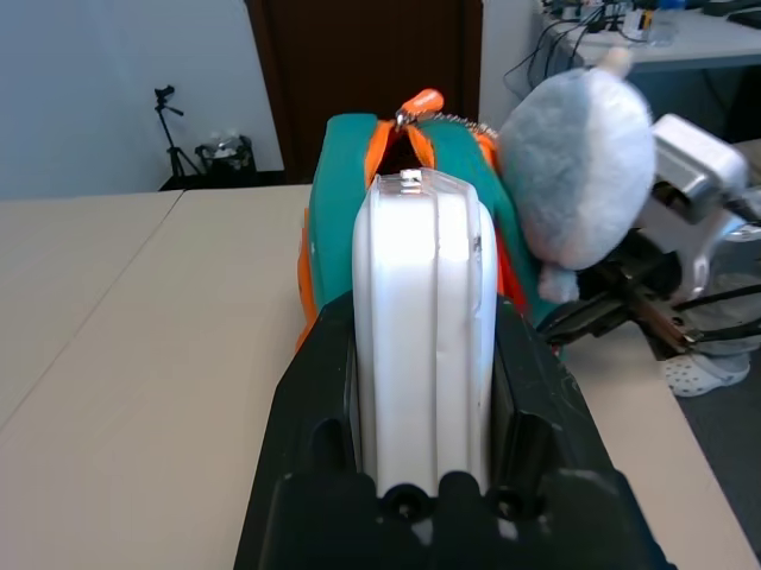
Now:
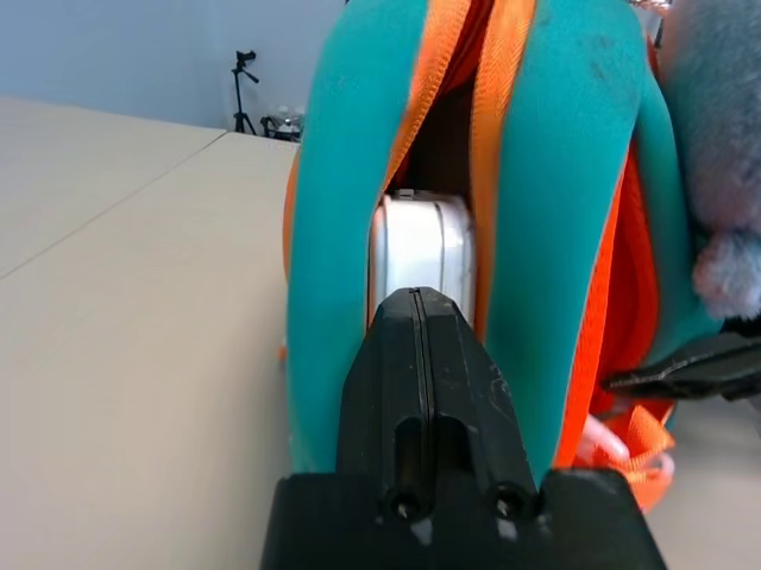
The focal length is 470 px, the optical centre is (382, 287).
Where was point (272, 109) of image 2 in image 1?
[204, 138]
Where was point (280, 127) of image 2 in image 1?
[215, 154]
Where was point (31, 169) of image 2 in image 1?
[26, 269]
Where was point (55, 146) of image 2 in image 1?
[37, 242]
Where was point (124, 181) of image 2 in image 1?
[112, 260]
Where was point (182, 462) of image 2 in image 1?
[249, 475]
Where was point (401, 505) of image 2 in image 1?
on the gripper
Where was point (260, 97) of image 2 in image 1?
[189, 128]
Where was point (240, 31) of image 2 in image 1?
[154, 69]
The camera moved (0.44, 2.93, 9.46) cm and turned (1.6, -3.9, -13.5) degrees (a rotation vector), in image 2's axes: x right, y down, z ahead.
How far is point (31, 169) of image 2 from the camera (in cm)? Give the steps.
Same point in image 1: (26, 269)
Lens distortion: small
With the camera's turn undone = (26, 269) rotated by (-1.6, 3.9, 13.5) degrees = (86, 208)
Parallax in x = 86 - 31 = 55 px
Pixels from centre = 86 - 382 = -296 px
Depth = (focal length · move right - pixels from centre · move ahead) / parallax = (470 · 0.44 - (-296) · 9.46) / 55 = (206.8 - (-2800.16)) / 55 = 3006.96 / 55 = 54.7 cm
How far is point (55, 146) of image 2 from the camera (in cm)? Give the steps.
Same point in image 1: (37, 242)
Lens distortion: small
With the camera's turn undone = (37, 242) rotated by (-1.6, 3.9, 13.5) degrees = (102, 185)
Parallax in x = 102 - 55 = 47 px
Pixels from centre = 102 - 382 = -280 px
Depth = (focal length · move right - pixels from centre · move ahead) / parallax = (470 · 0.44 - (-280) · 9.46) / 47 = (206.8 - (-2648.8)) / 47 = 2855.6 / 47 = 60.8 cm
